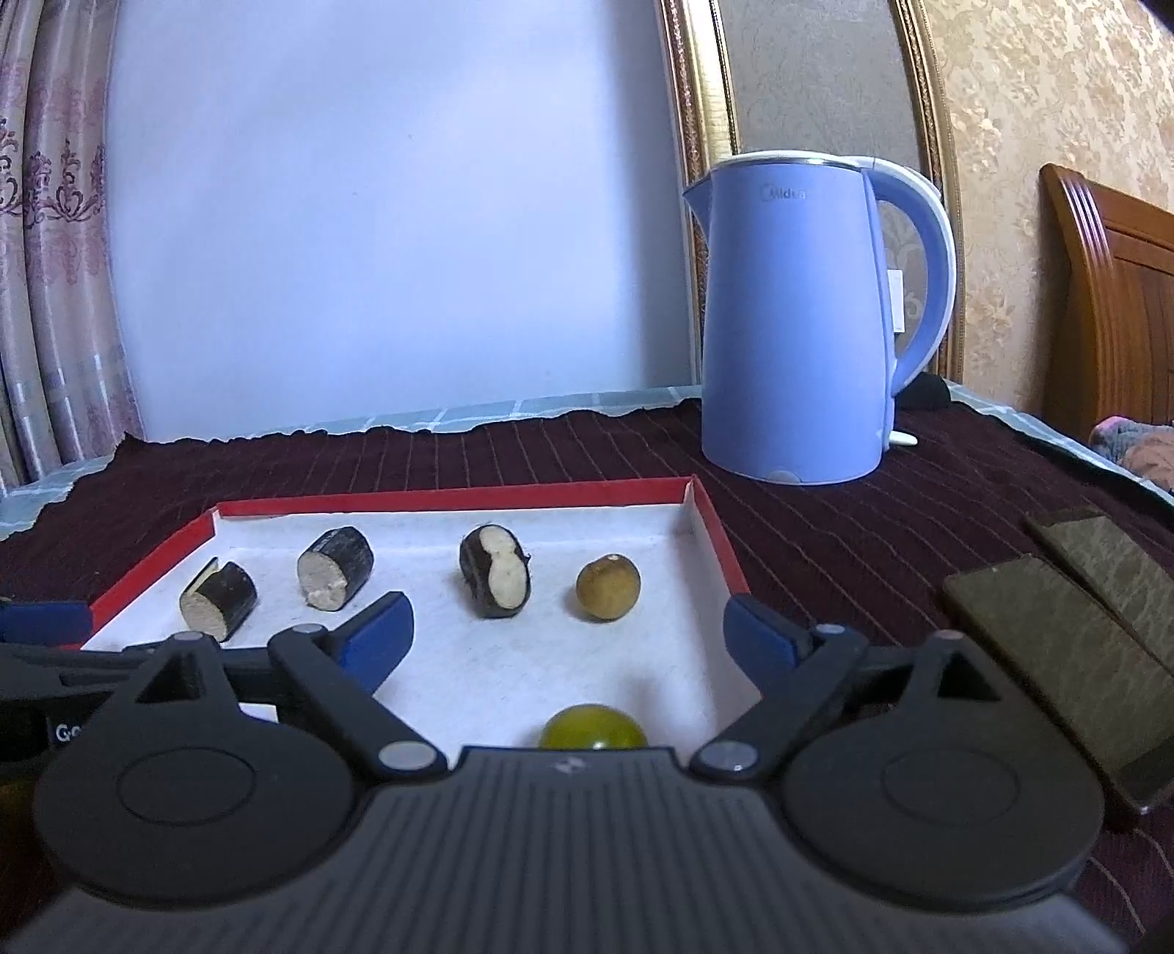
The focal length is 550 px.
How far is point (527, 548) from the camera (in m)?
0.302
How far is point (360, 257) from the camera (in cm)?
81.2
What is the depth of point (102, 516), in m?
0.404
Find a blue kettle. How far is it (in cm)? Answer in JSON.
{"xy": [805, 372], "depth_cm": 33.8}
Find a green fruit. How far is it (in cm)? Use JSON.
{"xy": [580, 726], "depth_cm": 14.6}
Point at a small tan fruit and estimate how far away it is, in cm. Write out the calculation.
Location: (609, 581)
Edge pixels: (580, 603), (638, 573)
Size in the image = √((638 − 580)² + (603 − 573)²) = 65 px
Physical size ≈ 2.9 cm
Depth = focal length × physical size / size in the image = 550 × 2.9 / 65 = 24.5 cm
